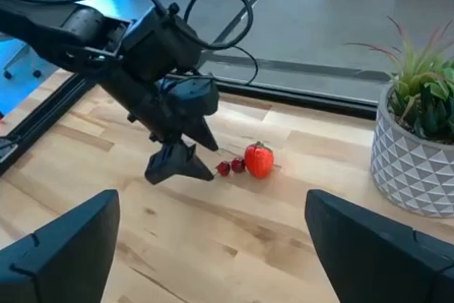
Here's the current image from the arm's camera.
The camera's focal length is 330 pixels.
The red fruit at column 238, row 165 sits 16 inches from the gripper's fingertips.
